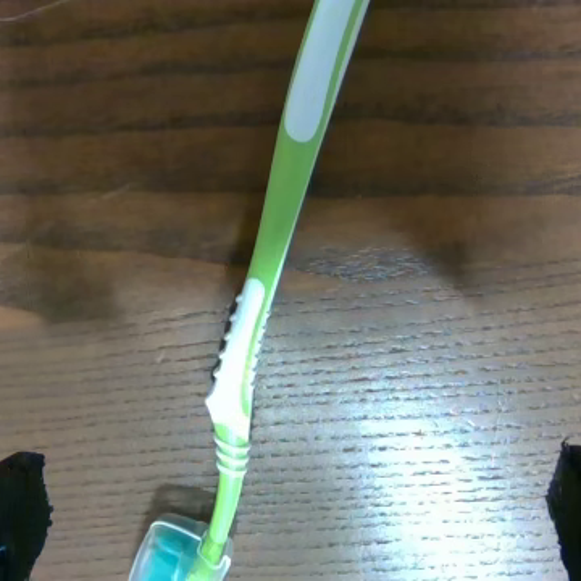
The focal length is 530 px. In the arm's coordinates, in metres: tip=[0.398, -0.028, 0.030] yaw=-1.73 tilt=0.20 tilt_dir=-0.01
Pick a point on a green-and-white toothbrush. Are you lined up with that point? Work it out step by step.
Green-and-white toothbrush: pixel (231, 402)
Spot straight below the gripper: (289, 385)
Offset right in the picture ≈ -0.013 m
Offset up in the picture ≈ 0.001 m
Picture right, in the arm's axes = (cos(yaw), sin(yaw)) = (cos(-1.73), sin(-1.73)) = (-0.159, -0.987)
Picture up, in the arm's axes = (-sin(yaw), cos(yaw)) = (0.987, -0.159)
Move = offset right × picture right + offset up × picture up = -0.013 × (-0.159, -0.987) + 0.001 × (0.987, -0.159) = (0.003, 0.013) m
New position = tip + move = (0.398, -0.028) + (0.003, 0.013) = (0.401, -0.015) m
Length of the move = √(0.003² + 0.013²) = 0.013 m
Lined up (within 0.02 m)? 0.013 < 0.02, so yes
